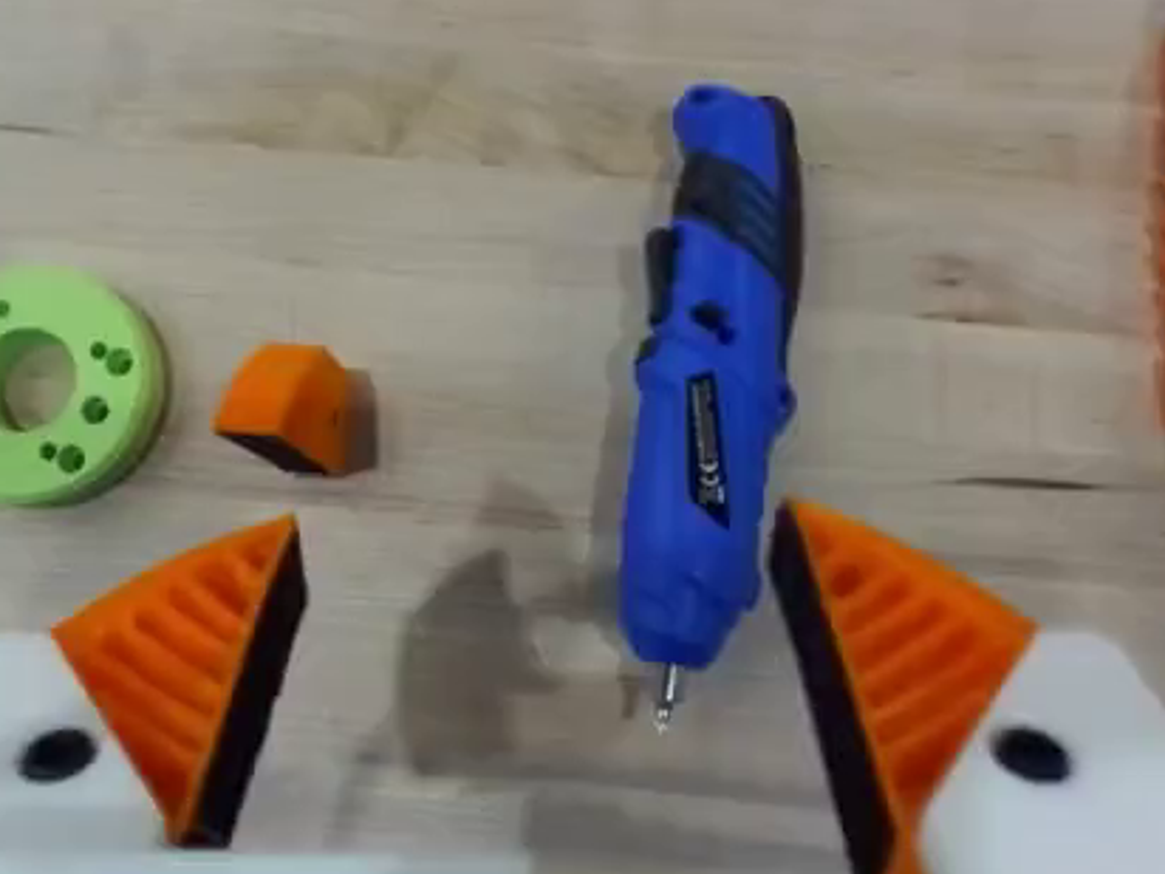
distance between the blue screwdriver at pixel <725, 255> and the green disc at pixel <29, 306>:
250 millimetres.
